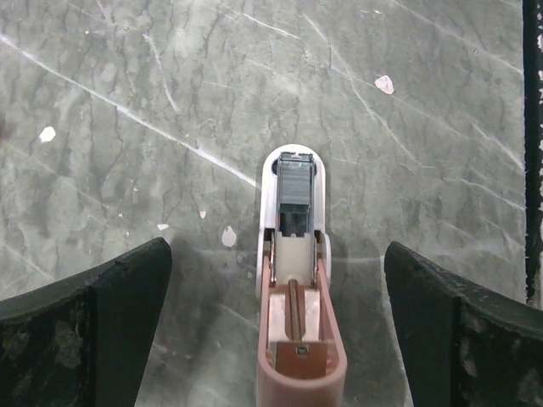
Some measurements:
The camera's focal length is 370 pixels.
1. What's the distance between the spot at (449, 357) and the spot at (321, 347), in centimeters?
3.1 centimeters.
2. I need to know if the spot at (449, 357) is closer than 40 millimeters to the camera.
Nope.
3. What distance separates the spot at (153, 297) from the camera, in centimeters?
13.2 centimeters.
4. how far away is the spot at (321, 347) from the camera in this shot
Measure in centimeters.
9.1 centimeters.
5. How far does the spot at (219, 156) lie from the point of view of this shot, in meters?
0.168 meters.
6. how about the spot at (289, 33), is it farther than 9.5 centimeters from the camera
Yep.
